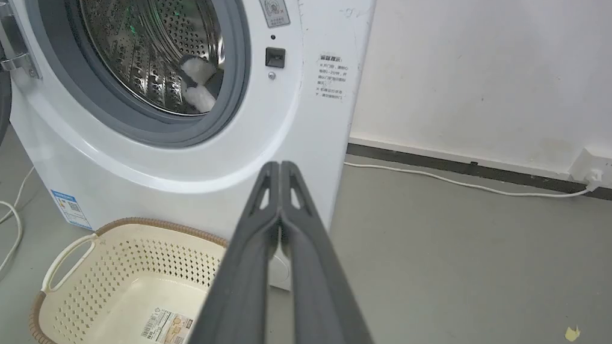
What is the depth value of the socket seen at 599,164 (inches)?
32.9 inches
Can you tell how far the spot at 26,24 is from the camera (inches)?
14.3 inches
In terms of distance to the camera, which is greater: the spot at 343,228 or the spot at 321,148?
the spot at 343,228
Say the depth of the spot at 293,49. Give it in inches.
12.4 inches
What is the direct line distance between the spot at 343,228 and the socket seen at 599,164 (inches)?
28.0 inches
